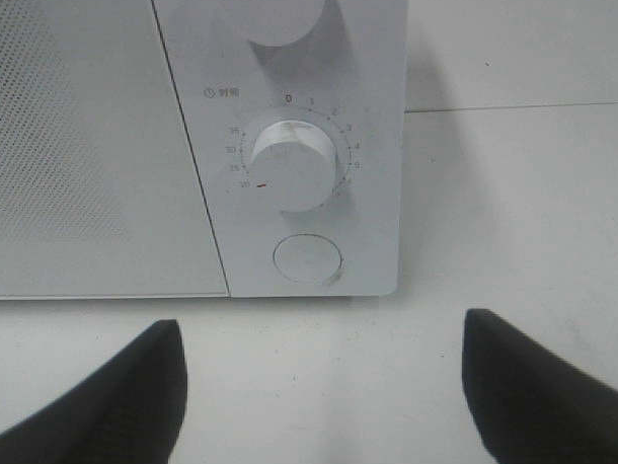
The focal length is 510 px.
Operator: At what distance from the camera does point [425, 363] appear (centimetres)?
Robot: Roughly 26.6 centimetres.
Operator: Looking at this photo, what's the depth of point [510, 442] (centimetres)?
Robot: About 9.9 centimetres from the camera.
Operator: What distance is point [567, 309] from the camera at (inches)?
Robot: 11.3 inches, roughly.
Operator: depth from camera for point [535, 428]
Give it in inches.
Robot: Approximately 3.5 inches.
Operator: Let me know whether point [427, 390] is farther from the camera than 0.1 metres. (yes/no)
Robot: Yes
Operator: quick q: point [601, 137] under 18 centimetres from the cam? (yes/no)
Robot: No
